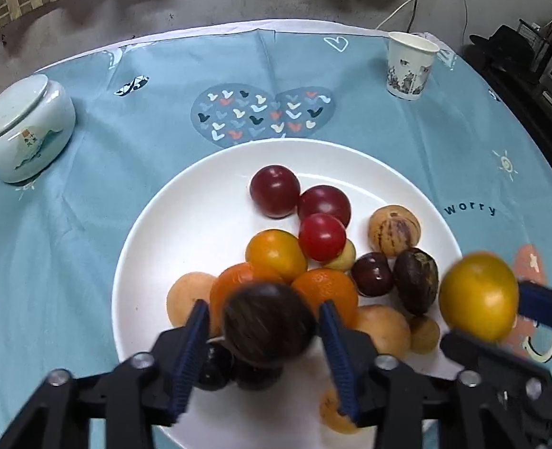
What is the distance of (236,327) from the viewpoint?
4.17 inches

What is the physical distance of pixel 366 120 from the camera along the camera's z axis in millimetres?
312

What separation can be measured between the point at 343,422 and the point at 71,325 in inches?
8.07

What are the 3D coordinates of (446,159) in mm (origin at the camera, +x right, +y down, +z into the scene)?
(198, -76, 291)

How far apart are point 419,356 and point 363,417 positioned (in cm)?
14.8

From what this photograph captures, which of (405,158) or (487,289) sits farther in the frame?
(405,158)

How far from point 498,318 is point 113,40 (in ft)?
3.62

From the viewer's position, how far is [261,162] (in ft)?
0.78

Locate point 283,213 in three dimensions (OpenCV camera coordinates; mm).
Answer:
(5, -8, 222)

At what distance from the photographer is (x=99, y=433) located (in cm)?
13.9

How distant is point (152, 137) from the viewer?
10.97 inches

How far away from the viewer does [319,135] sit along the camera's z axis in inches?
11.58

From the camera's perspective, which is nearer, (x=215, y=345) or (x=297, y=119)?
(x=215, y=345)

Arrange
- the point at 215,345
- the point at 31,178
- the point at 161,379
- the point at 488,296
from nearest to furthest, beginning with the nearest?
the point at 161,379 < the point at 488,296 < the point at 215,345 < the point at 31,178

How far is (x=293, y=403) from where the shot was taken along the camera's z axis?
0.16 metres

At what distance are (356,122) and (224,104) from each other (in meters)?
0.15

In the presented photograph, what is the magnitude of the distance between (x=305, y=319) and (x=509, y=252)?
265 millimetres

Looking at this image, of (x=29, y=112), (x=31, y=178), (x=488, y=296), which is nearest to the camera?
(x=488, y=296)

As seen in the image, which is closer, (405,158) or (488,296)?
(488,296)

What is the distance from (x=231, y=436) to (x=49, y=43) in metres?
1.15

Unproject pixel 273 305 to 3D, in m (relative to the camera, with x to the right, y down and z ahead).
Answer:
(-0.001, 0.030, 0.105)

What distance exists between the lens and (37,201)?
0.23 m

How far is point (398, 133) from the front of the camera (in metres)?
0.30
